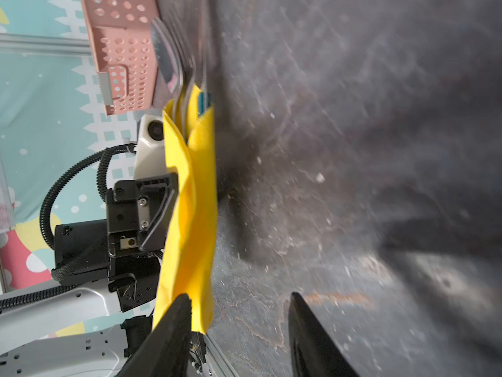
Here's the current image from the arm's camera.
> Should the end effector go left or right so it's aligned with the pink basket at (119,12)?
left
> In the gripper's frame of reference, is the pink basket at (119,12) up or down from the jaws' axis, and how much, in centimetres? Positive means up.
13.4
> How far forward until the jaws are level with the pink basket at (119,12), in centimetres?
25.4
